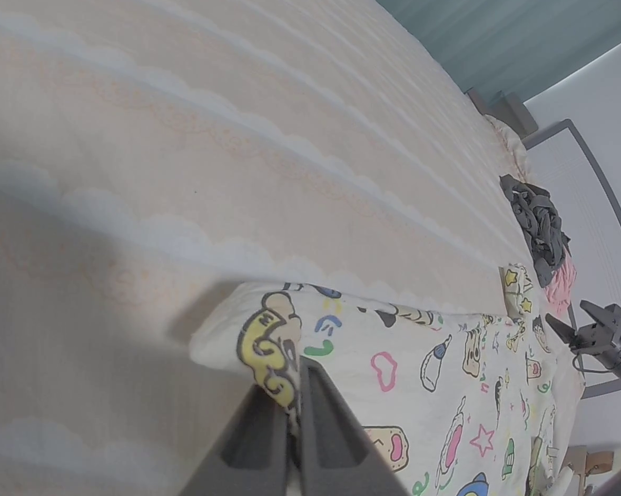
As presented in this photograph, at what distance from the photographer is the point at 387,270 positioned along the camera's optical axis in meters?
0.171

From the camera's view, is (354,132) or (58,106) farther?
(354,132)

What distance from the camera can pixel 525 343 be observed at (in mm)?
312

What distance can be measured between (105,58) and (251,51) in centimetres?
10.3

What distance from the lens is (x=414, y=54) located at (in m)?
0.591

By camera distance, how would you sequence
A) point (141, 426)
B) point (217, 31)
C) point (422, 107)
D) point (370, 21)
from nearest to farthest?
point (141, 426)
point (217, 31)
point (422, 107)
point (370, 21)

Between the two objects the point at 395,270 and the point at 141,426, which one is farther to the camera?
the point at 395,270

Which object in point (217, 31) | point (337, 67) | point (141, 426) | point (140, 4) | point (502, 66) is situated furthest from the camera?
point (502, 66)

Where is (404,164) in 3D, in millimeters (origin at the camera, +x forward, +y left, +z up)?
(245, -90, 77)

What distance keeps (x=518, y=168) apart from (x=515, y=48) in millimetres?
782

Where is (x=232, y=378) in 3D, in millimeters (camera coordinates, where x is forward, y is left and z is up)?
(92, 27, -48)

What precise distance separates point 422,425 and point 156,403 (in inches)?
5.50

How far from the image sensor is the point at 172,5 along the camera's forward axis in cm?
12.8

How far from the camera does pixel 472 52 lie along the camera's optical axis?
117.8 cm

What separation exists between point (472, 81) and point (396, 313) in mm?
1898

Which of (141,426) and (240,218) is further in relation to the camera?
(240,218)

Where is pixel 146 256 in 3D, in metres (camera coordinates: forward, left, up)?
(0.086, 0.057, -0.004)

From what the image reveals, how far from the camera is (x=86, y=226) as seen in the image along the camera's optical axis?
7.5 cm

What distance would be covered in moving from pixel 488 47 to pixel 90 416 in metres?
1.902

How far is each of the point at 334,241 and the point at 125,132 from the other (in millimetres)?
114

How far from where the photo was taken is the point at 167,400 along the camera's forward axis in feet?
0.251

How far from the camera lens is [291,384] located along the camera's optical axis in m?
0.072

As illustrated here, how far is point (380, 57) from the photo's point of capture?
0.353 metres
